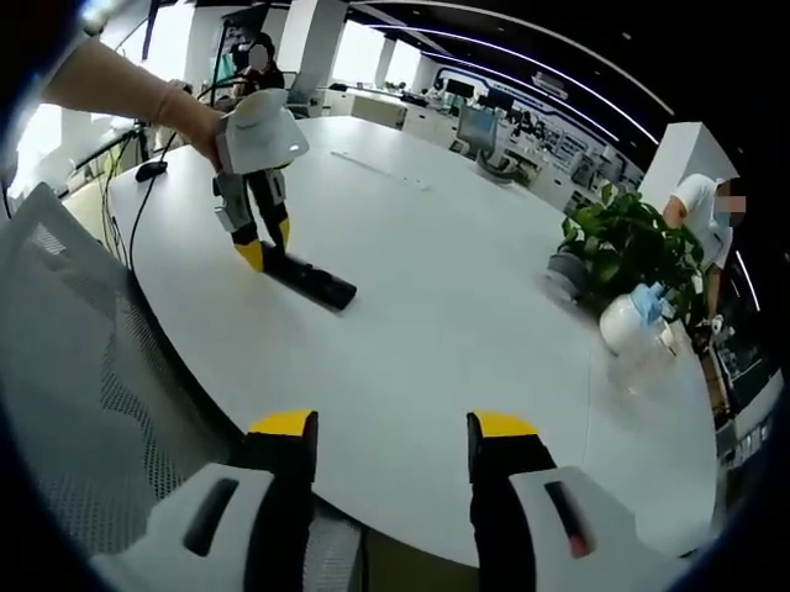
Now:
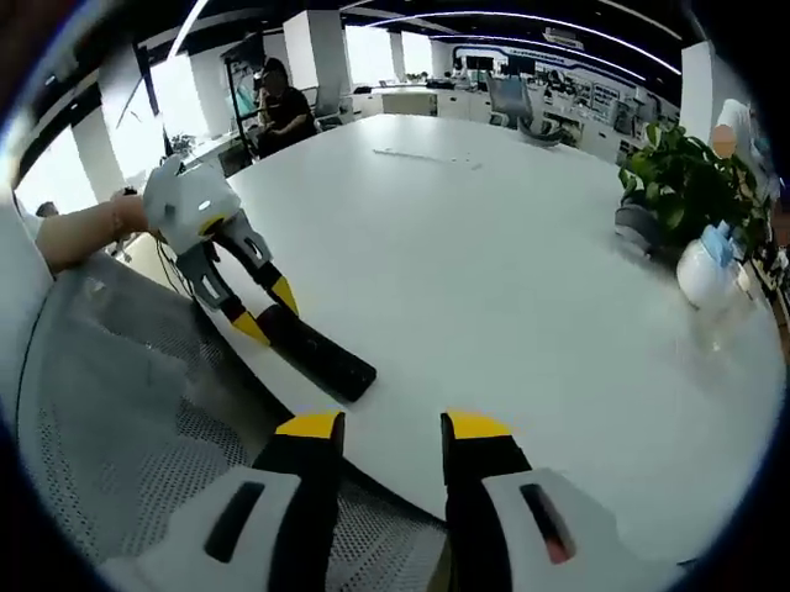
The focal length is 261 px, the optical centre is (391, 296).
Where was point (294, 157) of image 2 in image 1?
hidden
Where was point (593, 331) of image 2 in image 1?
[509, 361]
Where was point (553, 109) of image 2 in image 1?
[516, 148]
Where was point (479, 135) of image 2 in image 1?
[437, 158]
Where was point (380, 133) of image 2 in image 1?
[342, 136]
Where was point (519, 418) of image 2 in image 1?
[431, 432]
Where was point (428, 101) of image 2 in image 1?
[397, 113]
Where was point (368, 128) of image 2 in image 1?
[332, 128]
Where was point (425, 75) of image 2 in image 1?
[402, 87]
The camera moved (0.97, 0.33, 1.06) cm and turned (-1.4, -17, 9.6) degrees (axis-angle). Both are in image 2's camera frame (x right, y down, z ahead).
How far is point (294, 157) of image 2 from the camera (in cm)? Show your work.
Same point in image 1: hidden, so can't triangulate
Depth ≈ 72.9 cm
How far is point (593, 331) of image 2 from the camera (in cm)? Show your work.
Same point in image 1: (509, 361)
Lens distortion: too large to triangulate
Depth ≈ 22.6 cm
